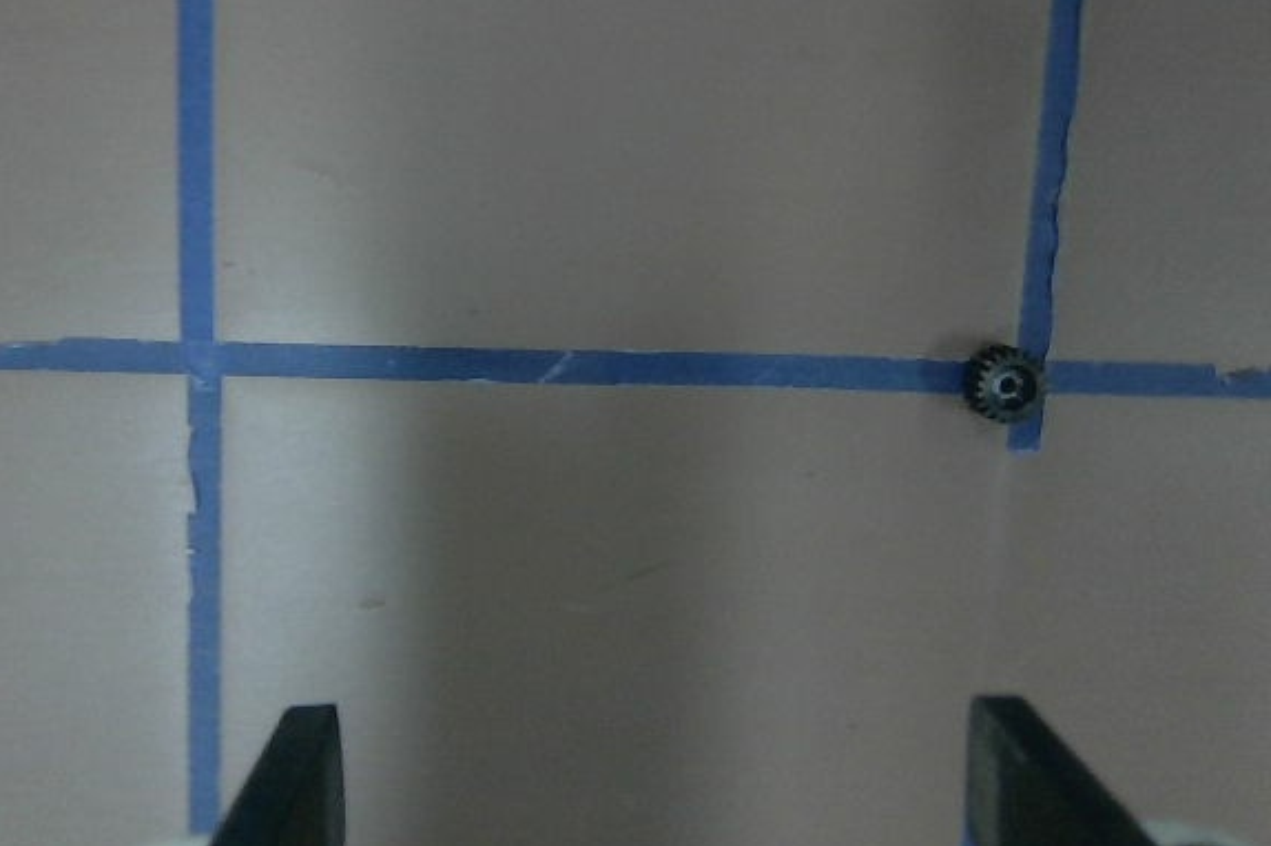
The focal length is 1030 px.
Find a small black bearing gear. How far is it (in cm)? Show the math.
Position in the image: (1001, 388)
Endpoints: (1005, 346), (1005, 421)
Span in the image = 421 − 346 = 75 px
True span ≈ 2.2 cm
Distance from the camera = focal length × true span ÷ span in the image = 1030 × 2.2 ÷ 75 = 30.2 cm
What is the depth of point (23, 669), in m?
0.314
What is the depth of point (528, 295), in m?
0.299
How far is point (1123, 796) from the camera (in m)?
0.319
